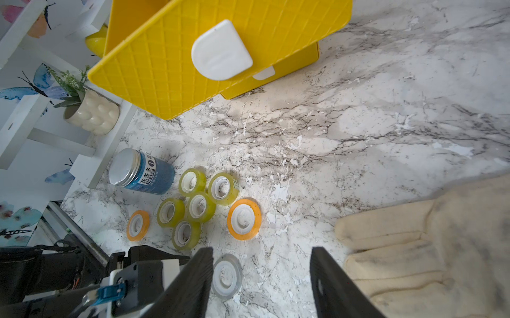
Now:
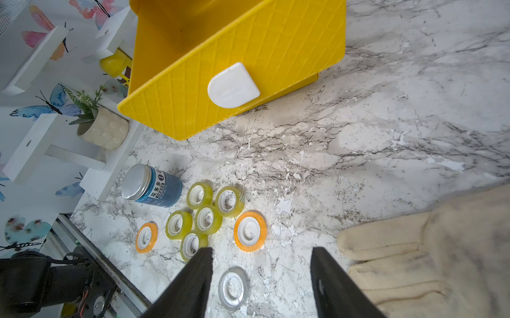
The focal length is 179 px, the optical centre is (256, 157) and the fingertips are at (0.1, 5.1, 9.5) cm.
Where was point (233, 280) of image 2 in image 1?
[226, 268]
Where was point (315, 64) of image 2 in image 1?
[316, 28]
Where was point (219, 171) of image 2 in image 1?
[213, 158]
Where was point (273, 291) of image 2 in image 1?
[267, 280]
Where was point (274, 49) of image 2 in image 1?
[271, 5]
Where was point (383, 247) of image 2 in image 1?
[384, 235]
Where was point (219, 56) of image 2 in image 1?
[203, 11]
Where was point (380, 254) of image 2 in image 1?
[380, 243]
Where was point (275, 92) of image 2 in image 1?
[271, 63]
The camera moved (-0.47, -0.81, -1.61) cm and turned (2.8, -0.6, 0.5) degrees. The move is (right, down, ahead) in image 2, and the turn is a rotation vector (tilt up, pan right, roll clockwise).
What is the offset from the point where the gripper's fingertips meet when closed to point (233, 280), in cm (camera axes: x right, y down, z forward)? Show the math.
Match in image 1: (226, 268)
Lens distortion: small
Corrected for the turn = (226, 268) rotated by (-2.8, 0.6, -0.5) degrees = (228, 281)
Disparity in x = 228 − 233 = -5 px, too small to triangulate
Depth ≈ 26.4 cm
Right of the camera ≈ -3.4 cm
Down from the camera ≈ 16.9 cm
From the fingertips = (right, down, depth) − fingertips = (-3.4, 16.9, 26.4) − (0.1, 5.1, 9.5) = (-3.5, 11.8, 16.9) cm
Would the fingertips close on that exact spot? no
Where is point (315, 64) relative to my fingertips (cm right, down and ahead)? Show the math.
Match in image 1: (316, 28)
Lens distortion: small
Corrected for the turn = (316, 28) rotated by (-2.8, 0.6, -0.5) degrees = (315, 40)
Disparity in y = 40 − 64 = -24 px
Pixels from centre = 40 − 157 = -117 px
Depth = (focal length × move down − pixels from centre × move ahead) ÷ disparity = (179 × (-0.81) − (-117) × (-1.61)) ÷ (-24) = (-144.99 − 188.37) ÷ (-24) = -333.36 ÷ (-24) = 13.9 cm
Right of the camera ≈ 4.6 cm
Down from the camera ≈ -6.8 cm
From the fingertips = (right, down, depth) − fingertips = (4.6, -6.8, 13.9) − (0.1, 5.1, 9.5) = (4.5, -11.9, 4.4) cm
Would the fingertips close on that exact spot? no
